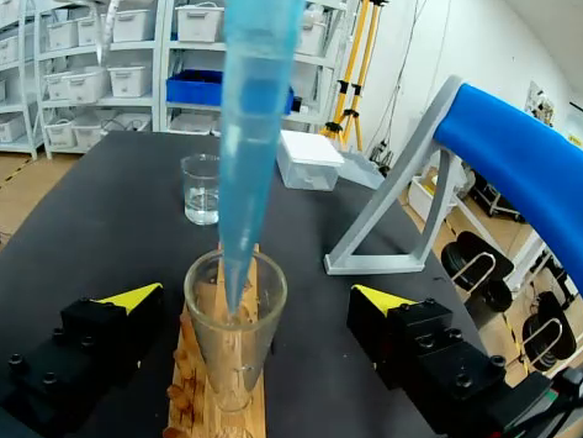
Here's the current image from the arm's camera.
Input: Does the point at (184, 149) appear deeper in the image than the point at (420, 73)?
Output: nope
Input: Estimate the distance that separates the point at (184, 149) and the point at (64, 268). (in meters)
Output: 0.37 m
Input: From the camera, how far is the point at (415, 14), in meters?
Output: 1.65 m
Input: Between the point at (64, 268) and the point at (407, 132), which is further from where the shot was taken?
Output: the point at (407, 132)
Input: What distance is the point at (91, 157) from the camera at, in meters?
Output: 0.42 m
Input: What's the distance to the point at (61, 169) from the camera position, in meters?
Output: 1.45 m
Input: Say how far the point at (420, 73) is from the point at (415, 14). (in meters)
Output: 0.61 m
